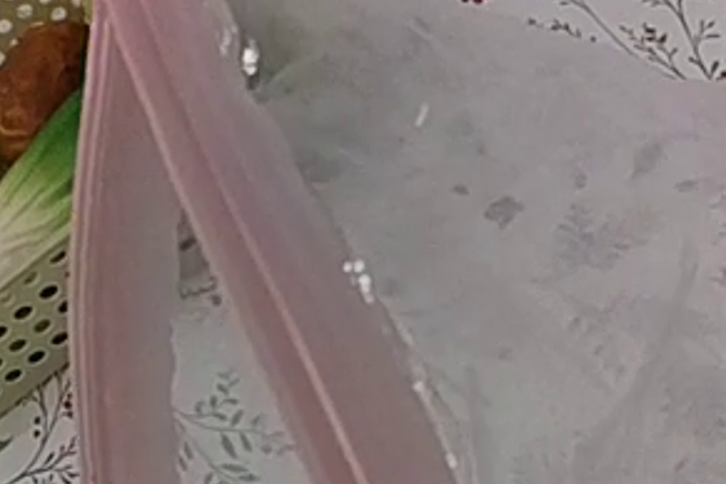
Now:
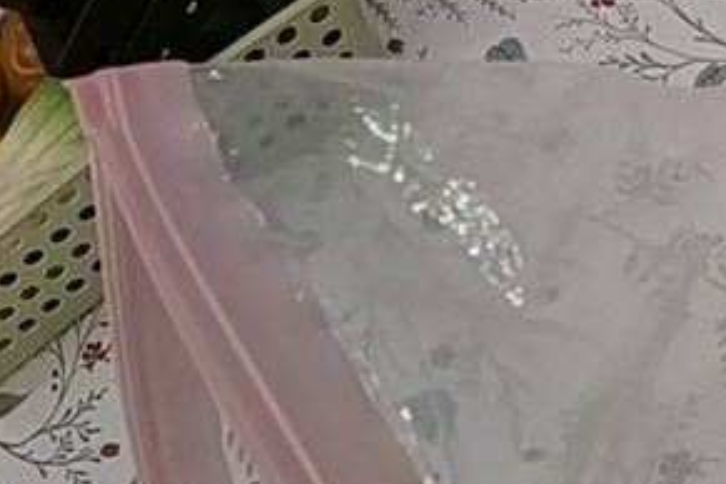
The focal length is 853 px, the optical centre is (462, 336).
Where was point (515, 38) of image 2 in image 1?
[469, 114]
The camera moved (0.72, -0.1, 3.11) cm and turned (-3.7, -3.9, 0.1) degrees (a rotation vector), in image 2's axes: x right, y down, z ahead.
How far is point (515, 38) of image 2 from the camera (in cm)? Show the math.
In image 1: (469, 114)
Lens distortion: too large to triangulate
Depth by eye ~ 36.5 cm
